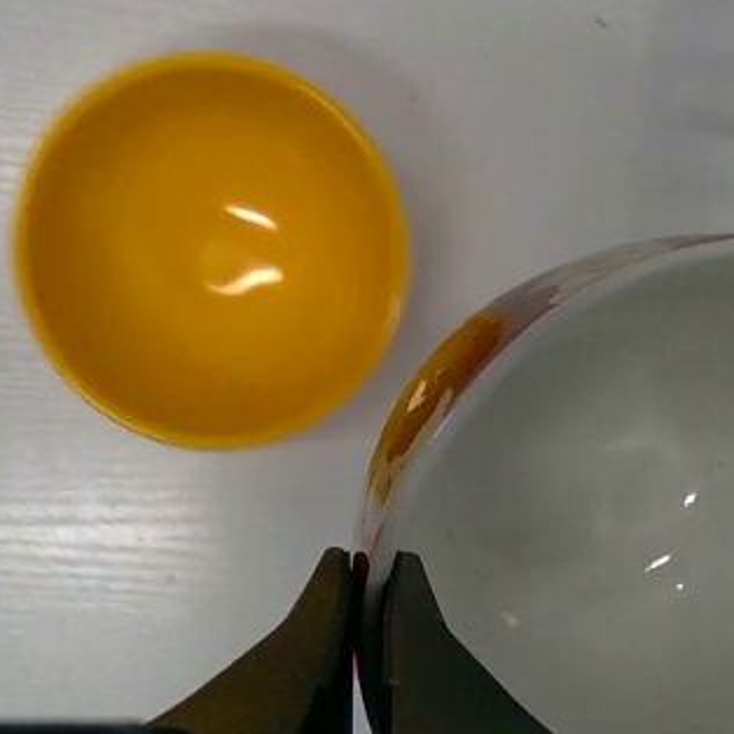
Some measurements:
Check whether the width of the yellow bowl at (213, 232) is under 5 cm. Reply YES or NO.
NO
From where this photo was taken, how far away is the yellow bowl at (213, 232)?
About 0.288 m.
